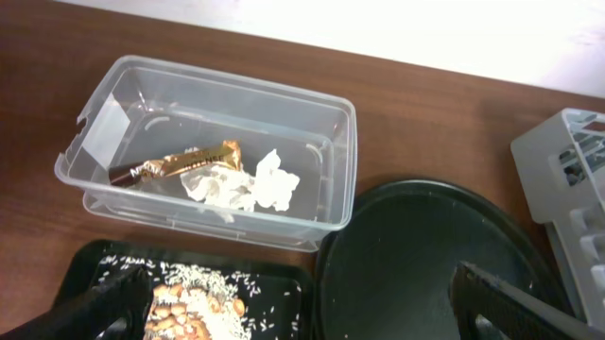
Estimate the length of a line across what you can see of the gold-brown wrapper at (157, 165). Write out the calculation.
Physical size: about 16.5 cm
Edge pixels: (108, 173), (240, 154)
Size in pixels = sqrt((240 - 108)^2 + (173 - 154)^2) = 133 px
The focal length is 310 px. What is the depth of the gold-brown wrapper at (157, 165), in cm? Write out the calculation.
Depth = focal length * physical size / size in pixels = 310 * 16.5 / 133 = 38.5 cm
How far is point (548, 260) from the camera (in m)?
0.471
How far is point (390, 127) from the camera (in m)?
0.550
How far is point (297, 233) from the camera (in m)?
0.380
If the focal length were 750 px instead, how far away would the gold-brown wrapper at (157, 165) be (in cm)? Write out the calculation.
Depth = focal length * physical size / size in pixels = 750 * 16.5 / 133 = 93.0 cm
